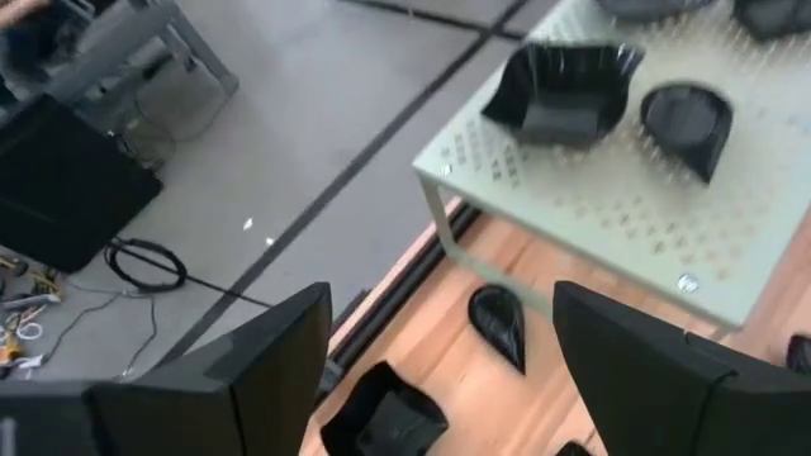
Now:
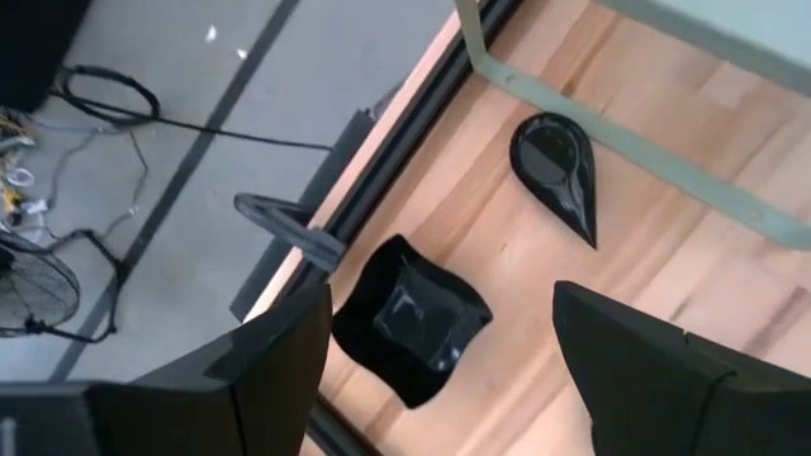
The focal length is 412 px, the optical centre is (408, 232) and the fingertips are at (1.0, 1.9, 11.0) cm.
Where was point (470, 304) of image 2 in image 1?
[433, 421]
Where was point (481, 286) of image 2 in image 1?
[444, 409]
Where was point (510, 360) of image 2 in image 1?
out of view
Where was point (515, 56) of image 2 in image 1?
[473, 248]
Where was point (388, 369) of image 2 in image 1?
out of view
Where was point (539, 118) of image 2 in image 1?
[488, 288]
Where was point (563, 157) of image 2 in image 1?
[502, 312]
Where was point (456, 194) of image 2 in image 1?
[429, 338]
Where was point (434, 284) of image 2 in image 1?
[408, 408]
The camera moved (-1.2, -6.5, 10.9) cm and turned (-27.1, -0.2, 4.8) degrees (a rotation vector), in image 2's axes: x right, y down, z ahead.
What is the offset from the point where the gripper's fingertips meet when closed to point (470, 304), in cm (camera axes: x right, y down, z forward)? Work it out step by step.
Match in image 1: (433, 421)
Lens distortion: small
Without the rotation = (433, 421) rotated by (27.1, 0.2, -4.8) degrees = (439, 212)
Parallax in y = 212 - 304 = -92 px
Pixels from centre = 212 - 232 = -20 px
Depth = (focal length * move down - pixels from centre * move ahead) / parallax = (412 * (-6.5) - (-20) * 10.9) / (-92) = (-2678 - (-218)) / (-92) = -2460 / (-92) = 26.7 cm
Right of the camera = (x - centre x) * depth / focal length = (470 - 408) * 26.7 / 412 = 4.0 cm
Down from the camera = (y - centre y) * depth / focal length = (304 - 232) * 26.7 / 412 = 4.7 cm
From the fingertips = (right, down, depth) - fingertips = (4.0, 4.7, 26.7) - (1.0, 1.9, 11.0) = (3.0, 2.8, 15.7) cm
Would the fingertips close on that exact spot? no
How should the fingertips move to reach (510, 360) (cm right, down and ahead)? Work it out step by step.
Match in image 1: out of view, so can't triangulate
Depth by eye: about 27.4 cm
Right of the camera = (x - centre x) * depth / focal length = (510 - 408) * 27.4 / 412 = 6.8 cm
Down from the camera = (y - centre y) * depth / focal length = (360 - 232) * 27.4 / 412 = 8.5 cm
From the fingertips = (right, down, depth) - fingertips = (6.8, 8.5, 27.4) - (1.0, 1.9, 11.0) = (5.8, 6.6, 16.4) cm
Would the fingertips close on that exact spot? no
